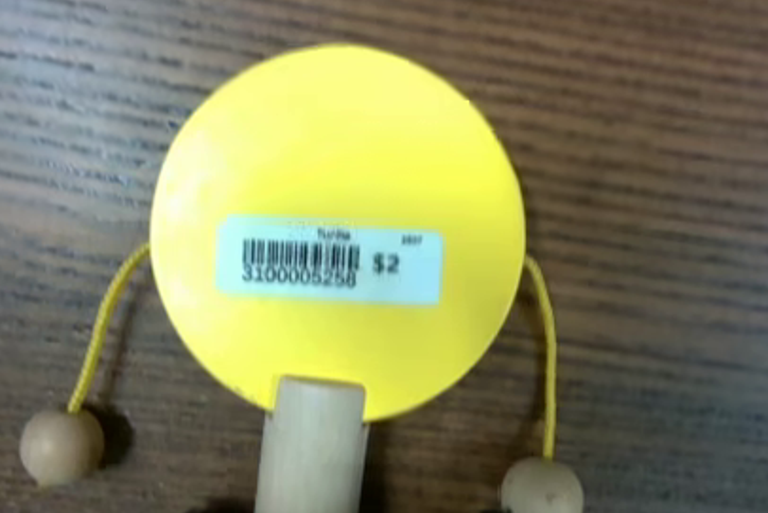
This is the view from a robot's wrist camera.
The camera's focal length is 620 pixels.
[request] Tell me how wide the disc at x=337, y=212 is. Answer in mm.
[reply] 50 mm
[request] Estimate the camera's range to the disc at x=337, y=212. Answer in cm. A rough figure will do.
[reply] 8 cm
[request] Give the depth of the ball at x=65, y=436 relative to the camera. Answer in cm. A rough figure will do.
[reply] 9 cm
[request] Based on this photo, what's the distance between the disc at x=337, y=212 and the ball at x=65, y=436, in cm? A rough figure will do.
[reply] 5 cm
